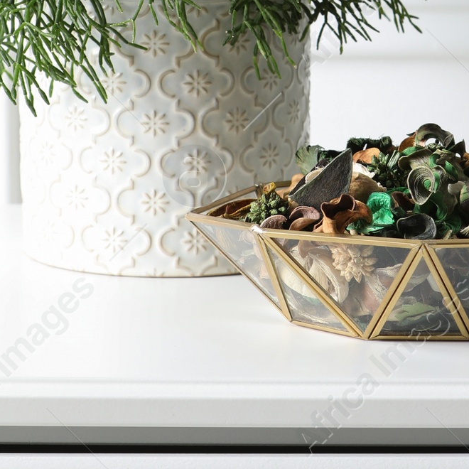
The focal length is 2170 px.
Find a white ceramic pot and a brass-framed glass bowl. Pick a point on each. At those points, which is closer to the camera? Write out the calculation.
White ceramic pot: pixel (157, 149), depth ≈ 110.2 cm
Brass-framed glass bowl: pixel (406, 275), depth ≈ 100.1 cm
Compare the depths: 100.1 < 110.2
Answer: brass-framed glass bowl
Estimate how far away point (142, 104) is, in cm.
109.9
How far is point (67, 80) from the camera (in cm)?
107.4
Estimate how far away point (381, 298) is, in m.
1.01
